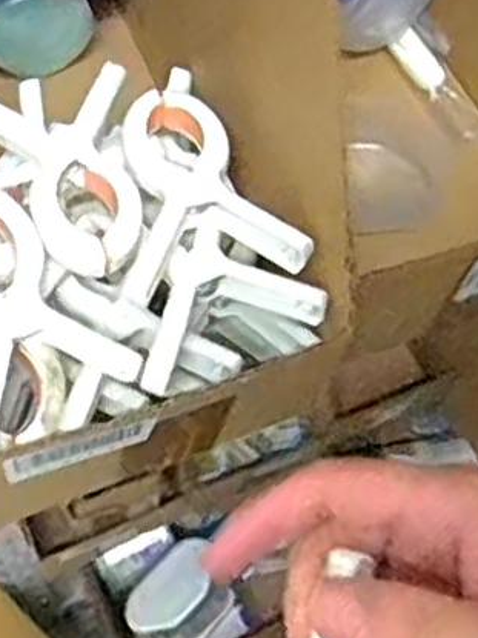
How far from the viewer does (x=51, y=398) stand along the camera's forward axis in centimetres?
36.0

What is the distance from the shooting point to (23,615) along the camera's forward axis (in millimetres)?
1098

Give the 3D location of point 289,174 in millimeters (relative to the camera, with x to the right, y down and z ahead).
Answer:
(19, -55, 369)

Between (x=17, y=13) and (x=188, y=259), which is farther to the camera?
(x=17, y=13)

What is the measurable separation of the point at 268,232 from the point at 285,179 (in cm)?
2.6

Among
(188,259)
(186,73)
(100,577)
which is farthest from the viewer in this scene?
(100,577)

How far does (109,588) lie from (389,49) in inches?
35.83

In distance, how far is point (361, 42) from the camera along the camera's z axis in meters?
0.526

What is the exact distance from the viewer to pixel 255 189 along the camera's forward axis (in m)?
0.402

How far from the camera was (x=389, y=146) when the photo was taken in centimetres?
49.4

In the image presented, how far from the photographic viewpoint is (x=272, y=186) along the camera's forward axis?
385 mm

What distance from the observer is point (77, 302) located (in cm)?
37.6

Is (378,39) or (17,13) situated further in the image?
(378,39)

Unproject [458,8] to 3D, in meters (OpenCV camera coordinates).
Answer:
(0.113, -0.159, 0.488)

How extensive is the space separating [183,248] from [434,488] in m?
0.133

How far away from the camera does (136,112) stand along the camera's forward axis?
376 millimetres

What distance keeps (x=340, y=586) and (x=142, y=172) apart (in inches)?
6.79

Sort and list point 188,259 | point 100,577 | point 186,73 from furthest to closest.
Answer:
point 100,577 → point 186,73 → point 188,259

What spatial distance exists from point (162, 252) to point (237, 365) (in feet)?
0.166

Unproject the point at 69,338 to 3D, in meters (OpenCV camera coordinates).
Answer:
(-0.062, 0.007, 0.356)

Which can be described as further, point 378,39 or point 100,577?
point 100,577

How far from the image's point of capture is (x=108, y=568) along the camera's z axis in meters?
1.263
